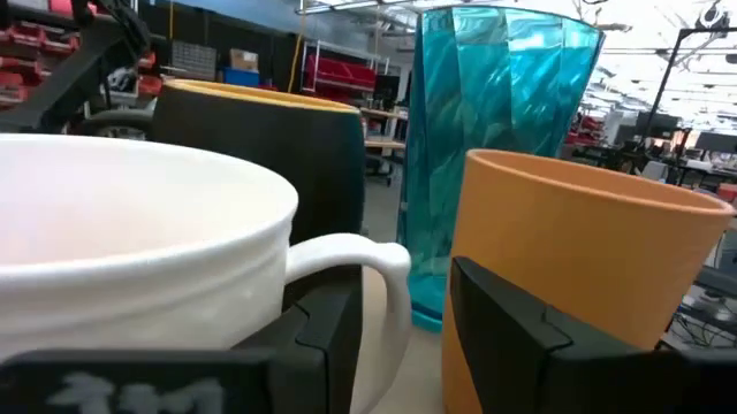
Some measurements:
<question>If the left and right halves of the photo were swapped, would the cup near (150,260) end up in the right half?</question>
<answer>yes</answer>
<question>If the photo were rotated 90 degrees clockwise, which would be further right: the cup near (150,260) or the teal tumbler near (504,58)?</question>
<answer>the teal tumbler</answer>
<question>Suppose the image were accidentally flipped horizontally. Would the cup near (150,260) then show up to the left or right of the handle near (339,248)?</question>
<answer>right</answer>
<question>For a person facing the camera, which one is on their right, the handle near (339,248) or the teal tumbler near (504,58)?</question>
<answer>the handle</answer>
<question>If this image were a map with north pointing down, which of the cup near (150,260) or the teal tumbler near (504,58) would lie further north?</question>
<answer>the cup</answer>
